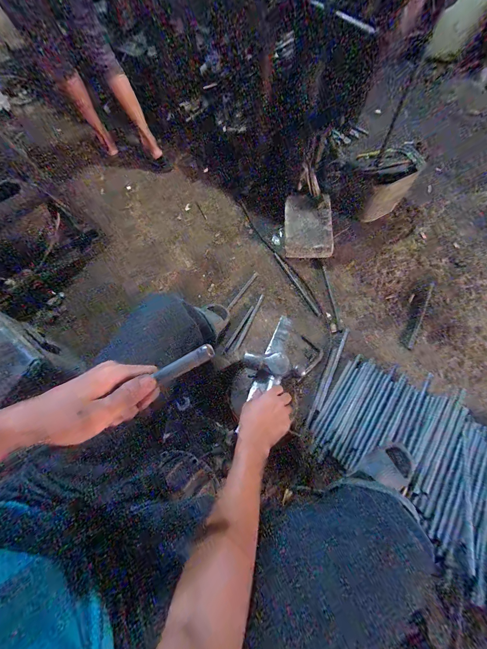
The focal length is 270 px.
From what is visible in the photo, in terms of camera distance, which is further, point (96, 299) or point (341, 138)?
point (341, 138)

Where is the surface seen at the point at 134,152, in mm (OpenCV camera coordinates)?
(-530, -837, 1307)

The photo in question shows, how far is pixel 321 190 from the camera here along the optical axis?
1.195 metres

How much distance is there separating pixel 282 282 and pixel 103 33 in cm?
121.5

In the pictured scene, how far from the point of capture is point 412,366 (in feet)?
3.180

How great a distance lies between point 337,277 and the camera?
45.38 inches

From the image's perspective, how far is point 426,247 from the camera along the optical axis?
1219 millimetres

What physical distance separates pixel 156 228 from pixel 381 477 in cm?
131.2

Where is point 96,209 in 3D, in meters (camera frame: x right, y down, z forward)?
(-0.679, -0.528, 1.237)

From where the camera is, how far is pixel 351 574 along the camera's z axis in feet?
1.582

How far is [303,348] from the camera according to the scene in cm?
97.9

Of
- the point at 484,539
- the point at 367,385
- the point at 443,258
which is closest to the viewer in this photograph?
the point at 484,539

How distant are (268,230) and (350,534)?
3.604ft

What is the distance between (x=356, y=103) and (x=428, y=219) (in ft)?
2.009

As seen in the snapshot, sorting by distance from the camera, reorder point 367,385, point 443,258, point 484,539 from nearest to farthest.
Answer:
point 484,539 < point 367,385 < point 443,258

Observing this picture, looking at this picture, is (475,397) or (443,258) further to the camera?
(443,258)

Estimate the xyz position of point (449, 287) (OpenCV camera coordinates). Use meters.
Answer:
(0.885, -0.158, 1.153)

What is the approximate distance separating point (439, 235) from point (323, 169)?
0.626m

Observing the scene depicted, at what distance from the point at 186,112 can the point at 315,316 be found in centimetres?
107.7

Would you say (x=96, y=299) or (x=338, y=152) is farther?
(x=338, y=152)

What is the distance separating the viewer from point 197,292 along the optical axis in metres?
1.119

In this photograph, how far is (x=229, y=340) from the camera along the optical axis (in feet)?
3.302

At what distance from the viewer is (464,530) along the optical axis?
2.239 ft
